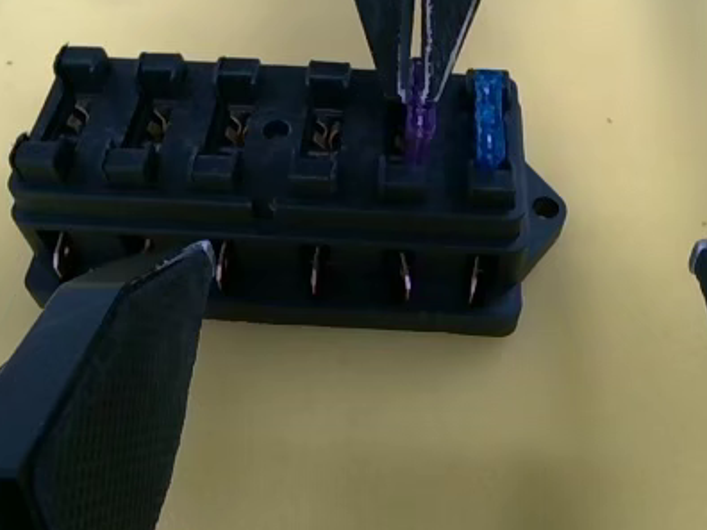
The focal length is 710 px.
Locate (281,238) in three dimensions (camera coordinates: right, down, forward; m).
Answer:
(-0.012, -0.005, 0.123)

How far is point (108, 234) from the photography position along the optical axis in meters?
0.13

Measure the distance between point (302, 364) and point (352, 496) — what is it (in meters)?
0.03

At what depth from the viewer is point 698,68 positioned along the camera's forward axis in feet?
0.55

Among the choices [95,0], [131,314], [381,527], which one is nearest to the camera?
[131,314]

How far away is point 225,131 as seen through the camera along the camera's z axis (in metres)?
0.13

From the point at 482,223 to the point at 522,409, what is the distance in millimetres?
34

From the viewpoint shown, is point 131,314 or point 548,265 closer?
point 131,314

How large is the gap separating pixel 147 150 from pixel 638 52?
0.12 m

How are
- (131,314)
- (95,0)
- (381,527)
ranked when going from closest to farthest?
(131,314) < (381,527) < (95,0)

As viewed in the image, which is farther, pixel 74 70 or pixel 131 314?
pixel 74 70

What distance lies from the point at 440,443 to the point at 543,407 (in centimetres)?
2.0

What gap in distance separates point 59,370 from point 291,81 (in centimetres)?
8.4

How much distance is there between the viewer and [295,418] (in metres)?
0.13

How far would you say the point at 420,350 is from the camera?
0.13m

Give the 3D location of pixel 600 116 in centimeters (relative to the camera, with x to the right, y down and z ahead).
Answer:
(5.8, -3.5, 16.1)

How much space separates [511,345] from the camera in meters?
0.13

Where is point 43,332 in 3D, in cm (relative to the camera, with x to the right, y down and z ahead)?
(-3.0, 0.7, 7.1)

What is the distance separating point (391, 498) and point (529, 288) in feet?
0.16

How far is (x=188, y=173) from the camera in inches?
4.74

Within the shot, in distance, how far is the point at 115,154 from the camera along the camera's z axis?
4.80 inches

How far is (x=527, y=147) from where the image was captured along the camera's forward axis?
157 millimetres
